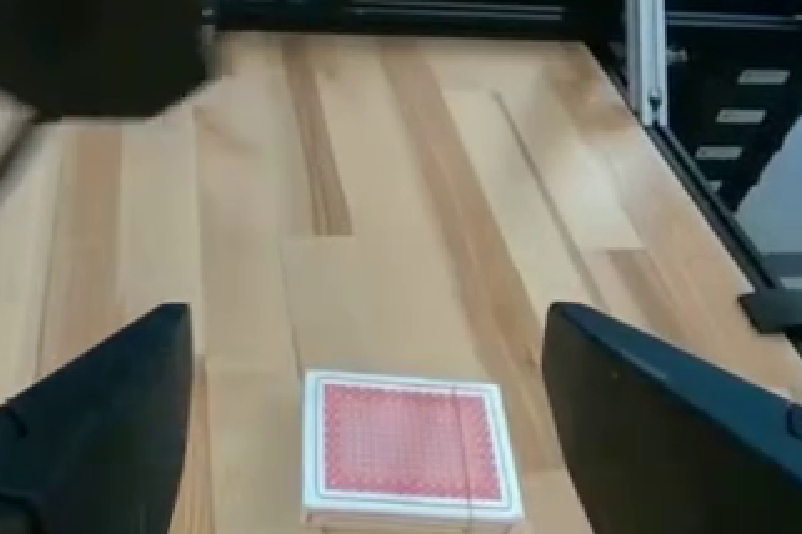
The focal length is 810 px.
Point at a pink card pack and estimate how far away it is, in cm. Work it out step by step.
Pixel: (408, 450)
Opposite edges: (303, 442), (512, 458)
Size in the image = sqrt((512 - 303)^2 + (458 - 442)^2) = 210 px
Actual size ≈ 9.1 cm
Depth = focal length * actual size / size in the image = 810 * 9.1 / 210 = 35.1 cm
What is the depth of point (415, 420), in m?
0.357
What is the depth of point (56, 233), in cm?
44.0
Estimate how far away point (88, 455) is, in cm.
6.8
